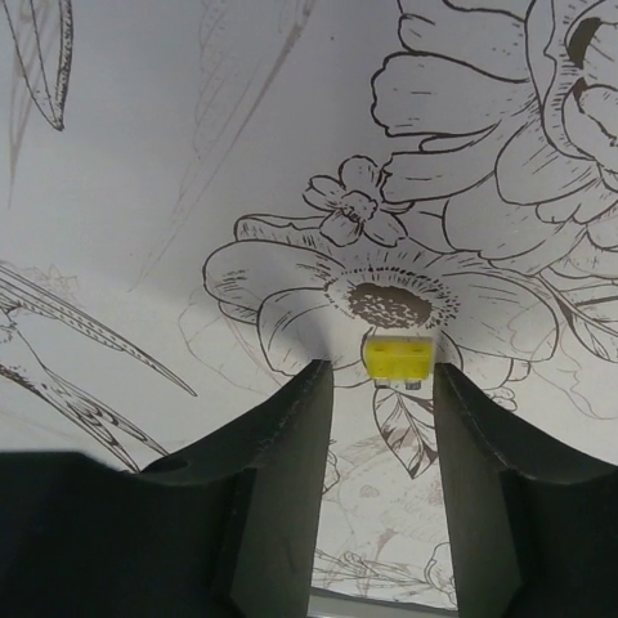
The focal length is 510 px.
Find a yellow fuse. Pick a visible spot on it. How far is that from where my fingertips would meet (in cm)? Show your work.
Where the fingertips would meet: at (364, 371), depth ≈ 15.0 cm
Yellow fuse: at (394, 359), depth ≈ 14.9 cm
Ahead = object depth − fingertip depth = 14.9 − 15.0 = -0.1 cm
Right of the fingertips ≈ 0.9 cm
Down from the fingertips ≈ -0.4 cm
Distance = √(ahead² + right² + down²) = √((-0.1)² + 0.9² + (-0.4)²) = 1.0 cm
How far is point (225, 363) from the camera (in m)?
0.156
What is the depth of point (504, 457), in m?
0.077
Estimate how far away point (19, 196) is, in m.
0.122
